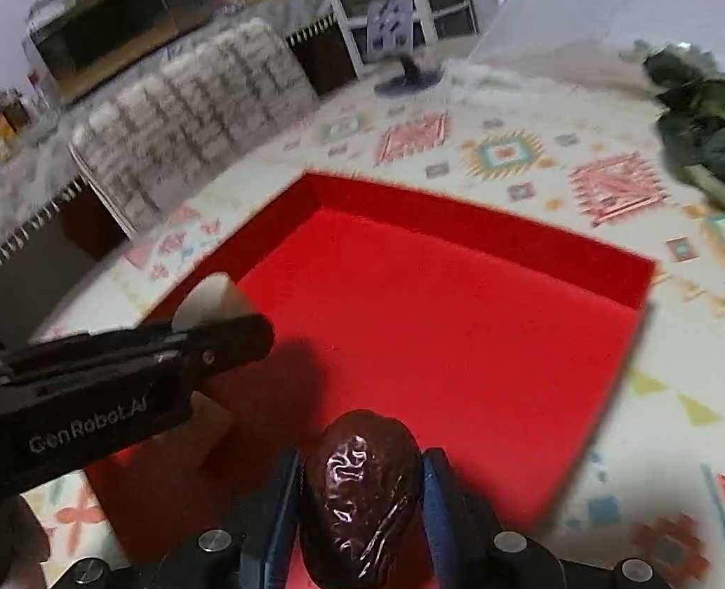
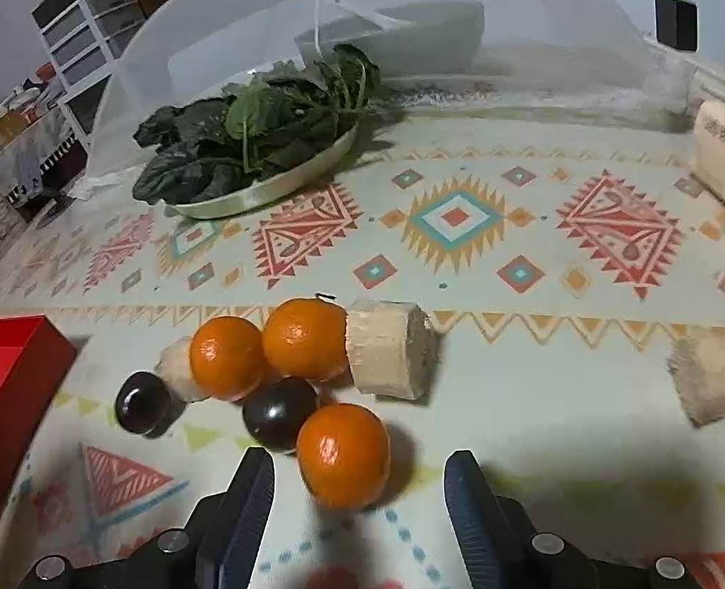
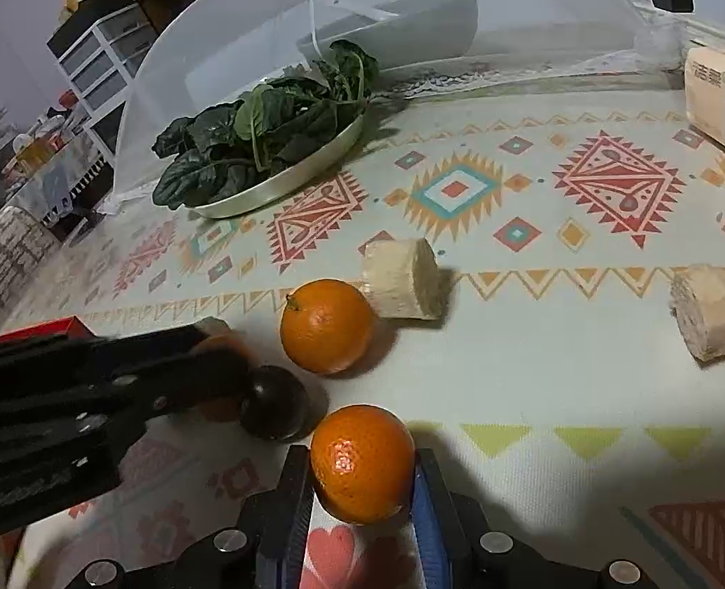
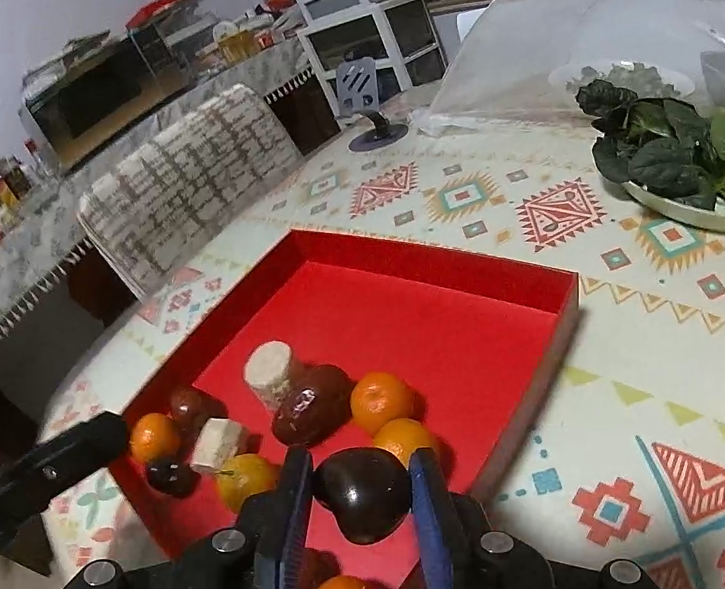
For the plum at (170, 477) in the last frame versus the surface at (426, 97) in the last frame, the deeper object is the surface at (426, 97) in the last frame.
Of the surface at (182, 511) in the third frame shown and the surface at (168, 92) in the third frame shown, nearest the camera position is the surface at (182, 511) in the third frame shown.
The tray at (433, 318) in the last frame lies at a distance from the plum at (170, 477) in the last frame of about 19.0 cm.
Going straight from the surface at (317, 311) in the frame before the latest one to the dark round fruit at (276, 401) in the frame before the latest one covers 3.5 cm.
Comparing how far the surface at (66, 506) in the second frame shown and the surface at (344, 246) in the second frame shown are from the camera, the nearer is the surface at (66, 506) in the second frame shown.
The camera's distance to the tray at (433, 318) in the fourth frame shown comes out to 27.0 cm.
